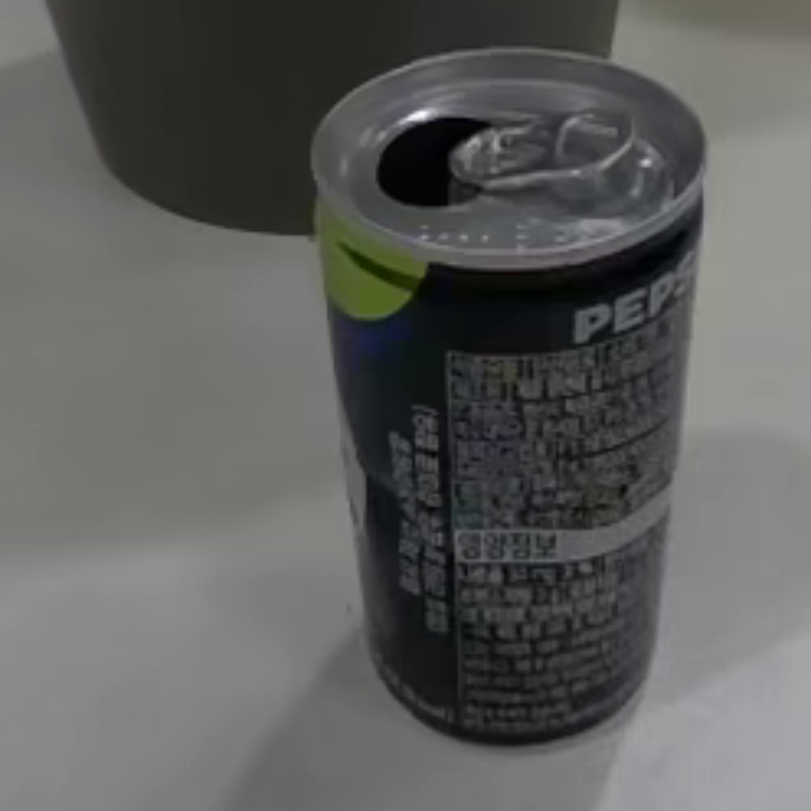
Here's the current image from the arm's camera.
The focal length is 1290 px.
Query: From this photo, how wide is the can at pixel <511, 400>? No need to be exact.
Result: 5 cm wide.
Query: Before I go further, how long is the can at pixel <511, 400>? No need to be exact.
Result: It's 11 cm long.
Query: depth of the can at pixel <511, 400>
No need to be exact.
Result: 17 cm, roughly.
